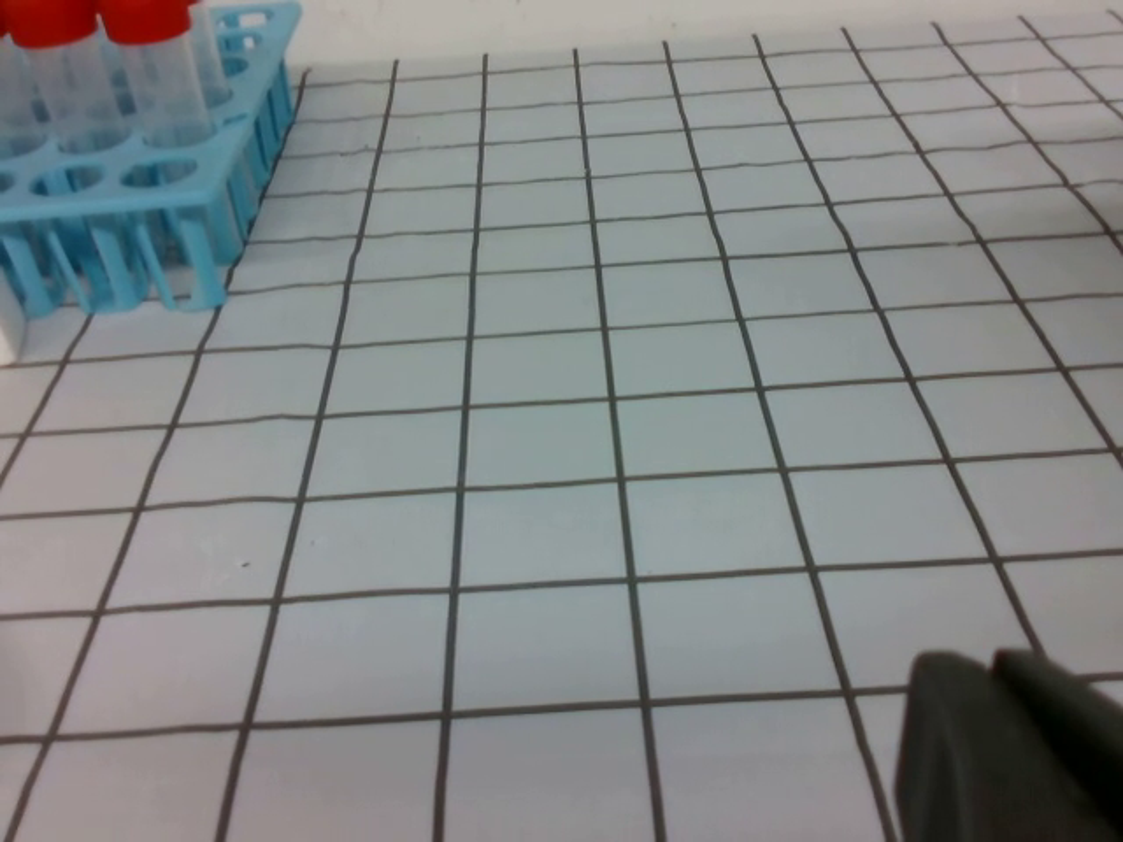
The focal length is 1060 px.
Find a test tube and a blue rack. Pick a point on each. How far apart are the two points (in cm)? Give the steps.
Test tube: at (57, 30), depth ~ 35.8 cm
Blue rack: at (95, 227), depth ~ 36.7 cm
Offset in the image plane ~ 6.5 cm
Depth offset = 36.7 - 35.8 = 0.9 cm
Distance = sqrt(offset in the image plane**2 + depth offset**2) = sqrt(6.5**2 + 0.9**2) = 6.6 cm
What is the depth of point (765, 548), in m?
0.293
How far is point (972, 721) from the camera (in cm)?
9.5
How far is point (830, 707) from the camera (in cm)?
25.3
